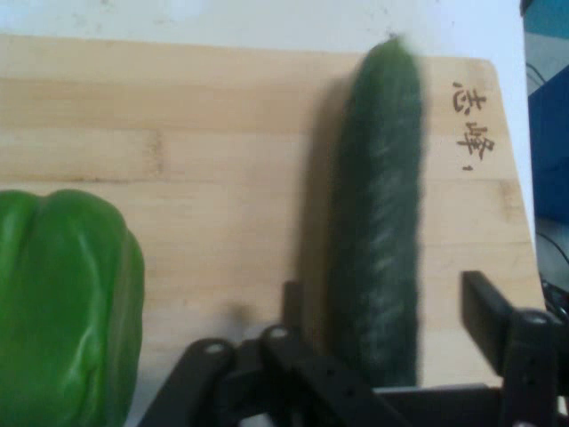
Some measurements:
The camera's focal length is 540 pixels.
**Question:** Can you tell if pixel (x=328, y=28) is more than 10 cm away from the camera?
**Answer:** Yep

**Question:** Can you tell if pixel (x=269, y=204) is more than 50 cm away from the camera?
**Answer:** Nope

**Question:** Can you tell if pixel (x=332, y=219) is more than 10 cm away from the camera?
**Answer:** Yep

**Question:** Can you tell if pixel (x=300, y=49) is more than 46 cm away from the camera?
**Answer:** Nope

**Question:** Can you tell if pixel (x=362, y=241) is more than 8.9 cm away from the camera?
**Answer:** Yep

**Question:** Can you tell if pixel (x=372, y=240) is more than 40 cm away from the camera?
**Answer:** Nope

